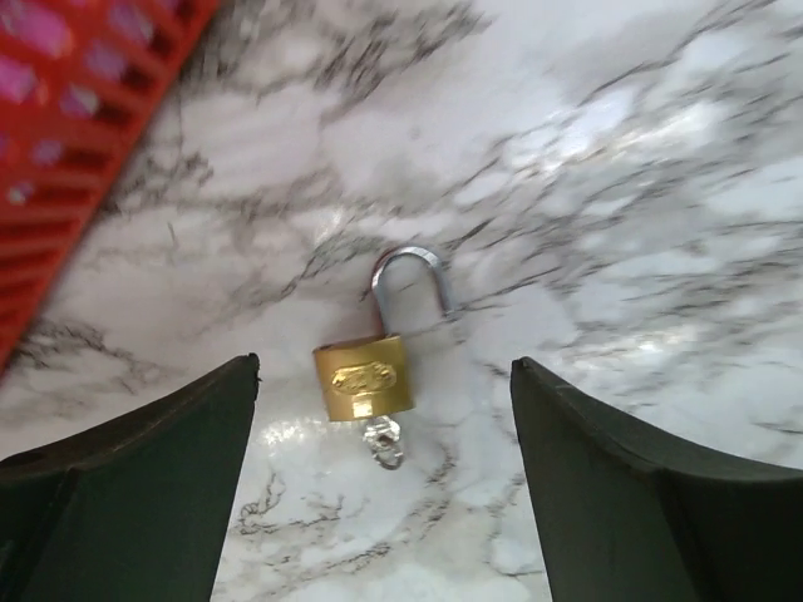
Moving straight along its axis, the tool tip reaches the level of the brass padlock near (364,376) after 1.0 inches.
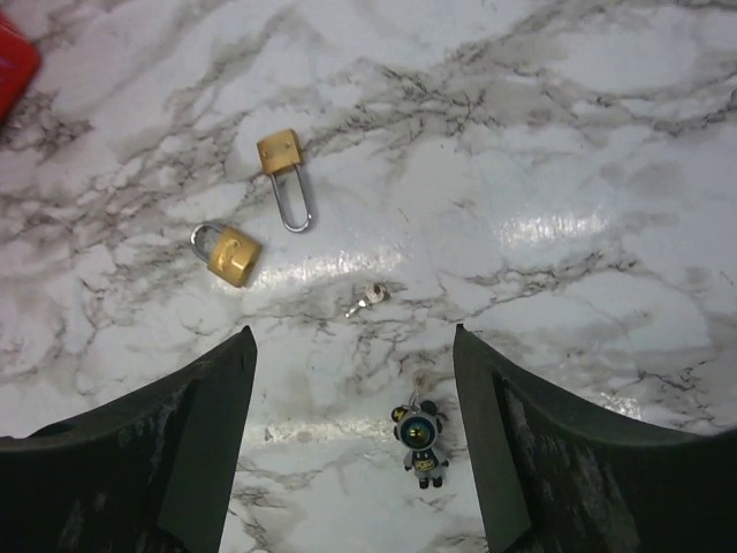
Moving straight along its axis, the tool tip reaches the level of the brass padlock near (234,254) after 5.8 inches.
